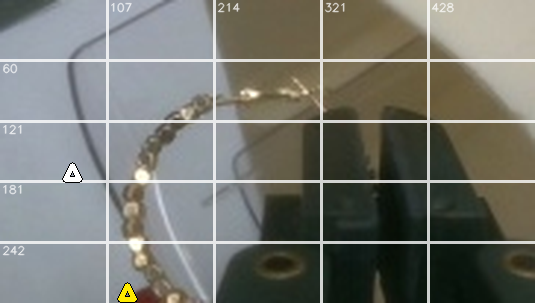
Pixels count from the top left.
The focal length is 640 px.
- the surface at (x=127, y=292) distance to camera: 30cm
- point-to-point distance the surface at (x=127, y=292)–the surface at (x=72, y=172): 8cm
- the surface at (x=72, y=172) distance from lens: 34cm
